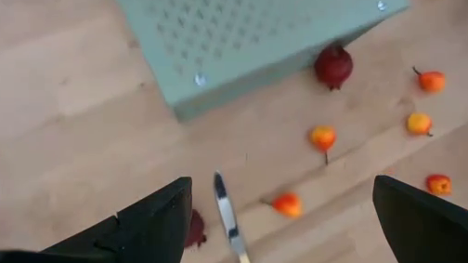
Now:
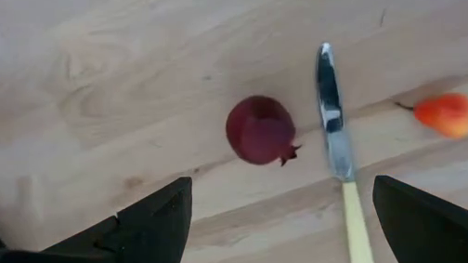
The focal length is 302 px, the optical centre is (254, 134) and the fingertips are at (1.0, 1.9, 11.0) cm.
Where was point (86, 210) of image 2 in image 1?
out of view
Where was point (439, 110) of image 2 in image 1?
[285, 203]
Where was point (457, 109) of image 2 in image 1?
[295, 201]
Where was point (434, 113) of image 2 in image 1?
[283, 205]
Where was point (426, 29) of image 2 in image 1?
[268, 160]
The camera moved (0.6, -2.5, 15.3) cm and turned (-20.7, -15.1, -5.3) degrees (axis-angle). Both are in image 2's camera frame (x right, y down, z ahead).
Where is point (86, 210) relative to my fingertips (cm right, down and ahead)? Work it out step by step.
In image 1: out of view, so can't triangulate
Estimated depth: about 27.6 cm
Right of the camera: about -15.5 cm
Down from the camera: about 7.0 cm
From the fingertips = (right, down, depth) - fingertips = (-15.5, 7.0, 27.6) - (1.0, 1.9, 11.0) = (-16.5, 5.1, 16.6) cm
Would closing now pinch that exact spot? no
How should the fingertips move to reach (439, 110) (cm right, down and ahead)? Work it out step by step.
In image 1: (285, 203)
Lens distortion: small
With the camera's turn undone = (285, 203) rotated by (20.7, 15.1, 5.3) degrees = (367, 99)
Shift in x = 367 - 439 = -72 px
Pixels from centre = 367 - 254 = 113 px
Depth = (focal length * move right - pixels from centre * move ahead) / shift = (302 * 0.6 - 113 * 15.3) / (-72) = (181.2 - 1728.9) / (-72) = -1547.7 / (-72) = 21.5 cm
Right of the camera: about 13.4 cm
Down from the camera: about -1.7 cm
From the fingertips = (right, down, depth) - fingertips = (13.4, -1.7, 21.5) - (1.0, 1.9, 11.0) = (12.4, -3.6, 10.5) cm
Would closing now pinch that exact spot? no
